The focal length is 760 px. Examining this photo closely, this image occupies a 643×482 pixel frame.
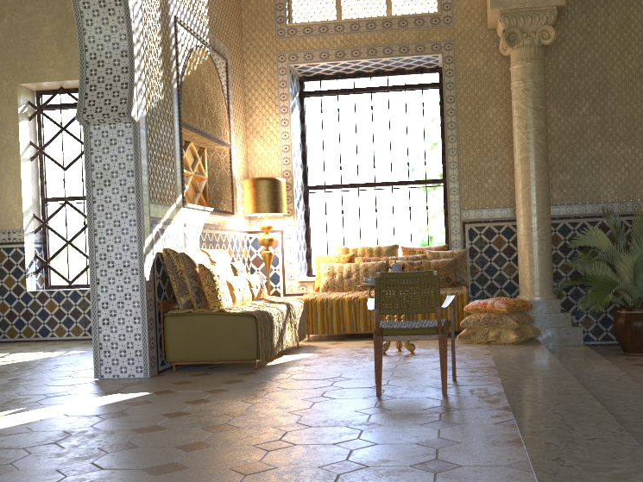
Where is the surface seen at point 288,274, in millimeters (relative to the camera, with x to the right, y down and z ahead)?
(-601, 626, 14184)

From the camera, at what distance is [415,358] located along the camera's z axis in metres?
10.0

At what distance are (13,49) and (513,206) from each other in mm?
9967

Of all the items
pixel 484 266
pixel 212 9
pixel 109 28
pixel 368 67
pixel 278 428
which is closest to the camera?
pixel 278 428

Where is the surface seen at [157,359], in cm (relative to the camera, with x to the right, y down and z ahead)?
(-205, 150, 969)

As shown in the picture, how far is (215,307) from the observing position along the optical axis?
9.72 m

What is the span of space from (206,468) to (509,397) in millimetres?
3138

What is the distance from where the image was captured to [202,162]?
41.9 ft

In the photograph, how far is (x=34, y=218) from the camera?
15494 mm

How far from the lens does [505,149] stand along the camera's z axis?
13551 millimetres

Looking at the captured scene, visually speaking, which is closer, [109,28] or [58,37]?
[109,28]

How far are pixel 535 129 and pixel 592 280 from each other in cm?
283

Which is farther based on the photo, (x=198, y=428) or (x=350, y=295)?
(x=350, y=295)

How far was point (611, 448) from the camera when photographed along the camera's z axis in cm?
500

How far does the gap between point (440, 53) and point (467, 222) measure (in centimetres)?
308

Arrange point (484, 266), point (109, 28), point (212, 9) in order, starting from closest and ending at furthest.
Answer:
1. point (109, 28)
2. point (212, 9)
3. point (484, 266)

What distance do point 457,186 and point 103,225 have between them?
6650 millimetres

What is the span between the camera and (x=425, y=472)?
15.3 ft

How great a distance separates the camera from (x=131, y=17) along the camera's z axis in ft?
30.8

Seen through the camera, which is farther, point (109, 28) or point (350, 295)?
point (350, 295)

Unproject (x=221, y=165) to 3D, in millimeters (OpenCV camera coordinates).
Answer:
(-1681, -1263, 13090)

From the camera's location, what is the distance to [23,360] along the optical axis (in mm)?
11902

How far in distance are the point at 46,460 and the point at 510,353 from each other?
6.40 meters
